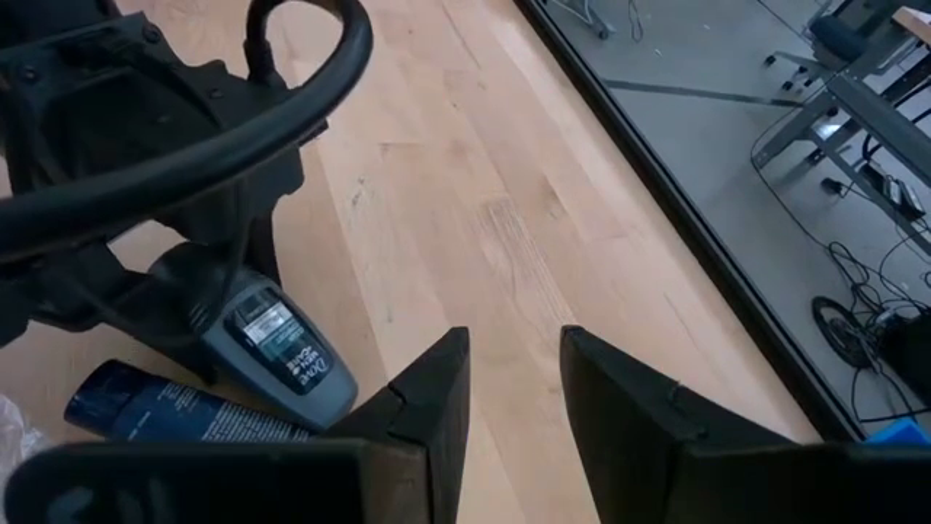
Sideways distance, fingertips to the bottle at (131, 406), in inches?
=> 6 in to the left
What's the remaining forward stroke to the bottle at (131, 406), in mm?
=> 63 mm
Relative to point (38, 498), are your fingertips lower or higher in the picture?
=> higher
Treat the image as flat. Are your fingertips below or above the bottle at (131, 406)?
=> above
